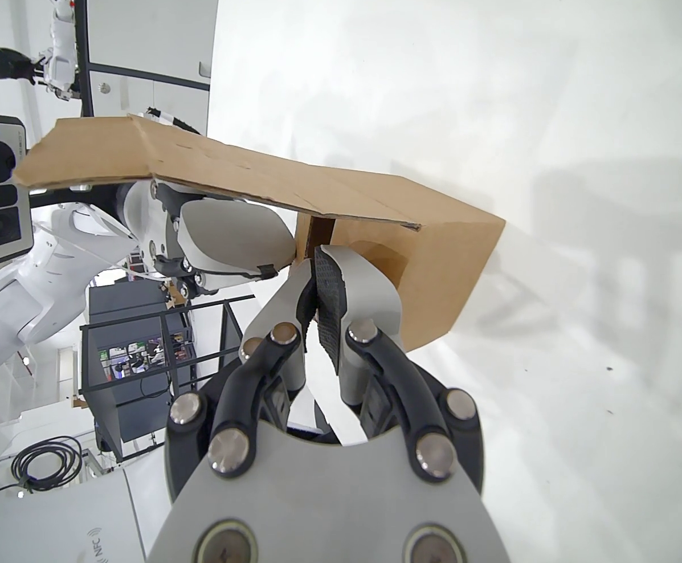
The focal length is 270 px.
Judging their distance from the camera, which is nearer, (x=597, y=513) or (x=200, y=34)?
(x=597, y=513)

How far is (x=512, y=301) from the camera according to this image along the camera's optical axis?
0.150 metres

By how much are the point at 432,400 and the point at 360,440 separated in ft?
0.853

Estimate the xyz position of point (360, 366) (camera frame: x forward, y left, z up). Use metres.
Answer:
(0.076, -0.005, -0.023)

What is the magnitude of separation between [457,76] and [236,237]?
6.19 inches

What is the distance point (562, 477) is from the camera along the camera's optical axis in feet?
0.465

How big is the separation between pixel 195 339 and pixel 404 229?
195.35 inches

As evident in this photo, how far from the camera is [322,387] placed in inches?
13.00

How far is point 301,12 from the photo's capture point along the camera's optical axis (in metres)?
0.248

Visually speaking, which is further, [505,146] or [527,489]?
[527,489]

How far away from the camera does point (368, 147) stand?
213 millimetres

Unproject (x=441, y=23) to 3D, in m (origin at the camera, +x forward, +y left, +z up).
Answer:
(0.149, -0.061, 0.157)

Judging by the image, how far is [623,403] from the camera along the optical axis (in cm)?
11.6

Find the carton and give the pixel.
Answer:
(441, 259)

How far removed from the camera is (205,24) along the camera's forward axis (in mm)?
583

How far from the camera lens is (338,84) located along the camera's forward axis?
22.7 cm

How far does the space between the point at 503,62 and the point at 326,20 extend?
0.185 m

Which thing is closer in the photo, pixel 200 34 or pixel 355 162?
pixel 355 162
